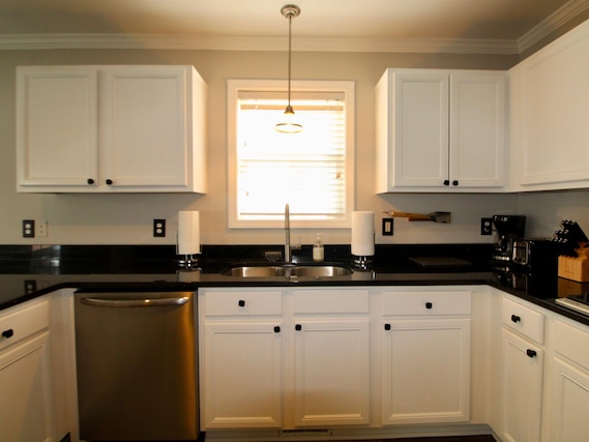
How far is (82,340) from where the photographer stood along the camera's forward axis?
1.52 metres

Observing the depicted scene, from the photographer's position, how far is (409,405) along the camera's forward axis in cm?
157

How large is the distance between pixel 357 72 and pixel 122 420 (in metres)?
2.59

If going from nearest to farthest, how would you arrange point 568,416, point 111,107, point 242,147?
point 568,416, point 111,107, point 242,147

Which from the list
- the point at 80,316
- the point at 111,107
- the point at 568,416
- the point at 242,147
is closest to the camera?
the point at 568,416

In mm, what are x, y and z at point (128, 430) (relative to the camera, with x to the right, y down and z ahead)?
(-856, 1081, 1521)

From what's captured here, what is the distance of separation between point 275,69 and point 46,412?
2.42 meters

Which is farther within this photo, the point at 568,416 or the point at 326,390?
the point at 326,390

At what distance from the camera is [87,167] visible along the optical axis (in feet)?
5.97

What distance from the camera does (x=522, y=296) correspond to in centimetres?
131

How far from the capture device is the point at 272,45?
6.91 feet

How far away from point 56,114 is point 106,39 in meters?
0.71

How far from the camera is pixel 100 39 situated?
2090 mm

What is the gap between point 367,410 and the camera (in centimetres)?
156

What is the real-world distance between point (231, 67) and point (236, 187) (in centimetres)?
87

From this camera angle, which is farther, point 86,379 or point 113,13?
point 113,13

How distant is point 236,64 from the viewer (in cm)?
213

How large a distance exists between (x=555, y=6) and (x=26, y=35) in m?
3.49

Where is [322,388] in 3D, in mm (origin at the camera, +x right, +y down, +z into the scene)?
(150, 894, 1555)

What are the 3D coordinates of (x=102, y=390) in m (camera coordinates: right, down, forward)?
(-0.99, 0.88, 1.53)

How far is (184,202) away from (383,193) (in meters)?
1.43

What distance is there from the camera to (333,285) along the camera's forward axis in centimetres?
152

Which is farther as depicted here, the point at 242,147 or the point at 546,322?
the point at 242,147
